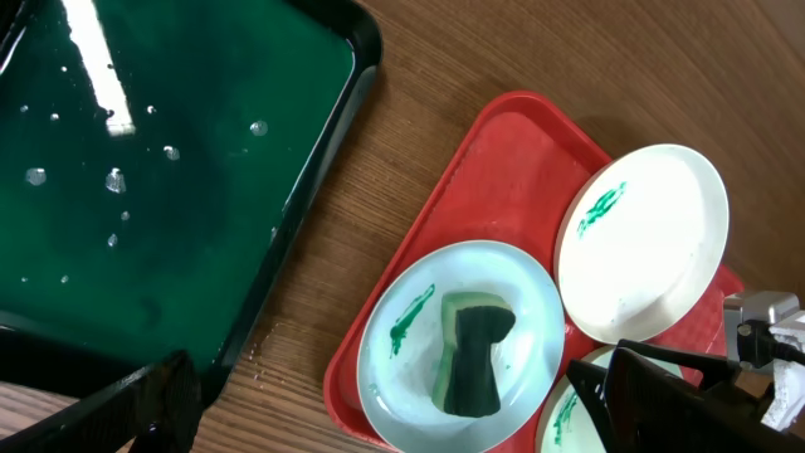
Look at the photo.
is the green sponge left or right of the dark green tray at (141,264) in this picture?
=> Right.
Would translating the white plate at (487,266) in the image's +x direction increase its horizontal distance from the gripper? Return a boolean.
=> True
